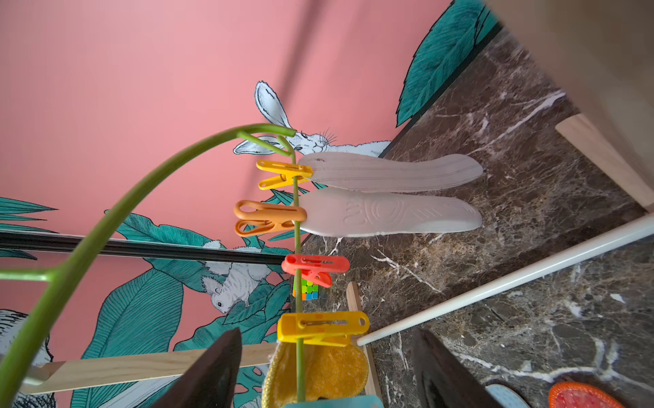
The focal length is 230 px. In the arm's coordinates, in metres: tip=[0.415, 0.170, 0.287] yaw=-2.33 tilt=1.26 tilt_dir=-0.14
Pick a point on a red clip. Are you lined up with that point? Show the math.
Red clip: at (315, 266)
Spot straight below the gripper: (580, 330)
Error right in the image ~ -0.051 m
Error up in the image ~ 0.040 m
Image right, in the arm's axes = (cos(yaw), sin(yaw)) = (cos(-2.33), sin(-2.33)) = (-0.688, -0.725)
Image up, in the arm's axes = (-sin(yaw), cos(yaw)) = (0.725, -0.688)
Move = error right * image right + error up * image up = -0.051 * (-0.688, -0.725) + 0.040 * (0.725, -0.688) = (0.064, 0.009) m
New position = tip + move = (0.415, 0.170) + (0.064, 0.009) = (0.479, 0.179) m
Distance to move = sqrt(0.064**2 + 0.009**2) = 0.065 m
Lined up (within 0.02 m)? 0.065 >= 0.02, so no
